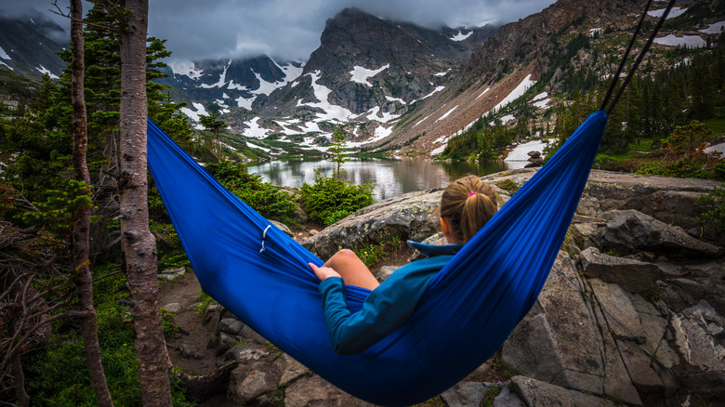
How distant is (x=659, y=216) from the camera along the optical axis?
4137 mm

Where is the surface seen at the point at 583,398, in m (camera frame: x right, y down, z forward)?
(1.70, 1.50, 2.34)

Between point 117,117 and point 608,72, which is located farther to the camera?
point 608,72

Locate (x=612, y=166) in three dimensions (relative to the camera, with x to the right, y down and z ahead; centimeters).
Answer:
(1816, -266, 2198)

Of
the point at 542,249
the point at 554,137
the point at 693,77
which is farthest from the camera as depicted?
the point at 554,137

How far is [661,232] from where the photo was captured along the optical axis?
346 cm

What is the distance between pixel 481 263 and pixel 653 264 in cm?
311

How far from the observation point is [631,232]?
366cm

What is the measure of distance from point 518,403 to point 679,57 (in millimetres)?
102788

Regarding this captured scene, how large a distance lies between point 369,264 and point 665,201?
4.29 metres

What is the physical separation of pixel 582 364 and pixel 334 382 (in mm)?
2267

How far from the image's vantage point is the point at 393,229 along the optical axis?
5.40m

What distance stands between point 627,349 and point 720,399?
1.88ft

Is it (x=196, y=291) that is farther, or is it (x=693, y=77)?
(x=693, y=77)

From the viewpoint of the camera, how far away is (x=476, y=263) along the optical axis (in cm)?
131

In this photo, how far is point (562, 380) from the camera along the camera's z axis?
2516mm

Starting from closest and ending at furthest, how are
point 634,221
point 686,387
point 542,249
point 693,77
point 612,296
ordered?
point 542,249, point 686,387, point 612,296, point 634,221, point 693,77

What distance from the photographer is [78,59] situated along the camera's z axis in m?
1.91

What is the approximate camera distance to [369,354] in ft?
4.61

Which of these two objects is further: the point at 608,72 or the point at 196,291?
the point at 608,72

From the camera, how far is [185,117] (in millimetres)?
10266

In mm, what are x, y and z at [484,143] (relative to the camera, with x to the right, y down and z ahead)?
(23338, -11447, 57906)

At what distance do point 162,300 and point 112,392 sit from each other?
9.38 ft
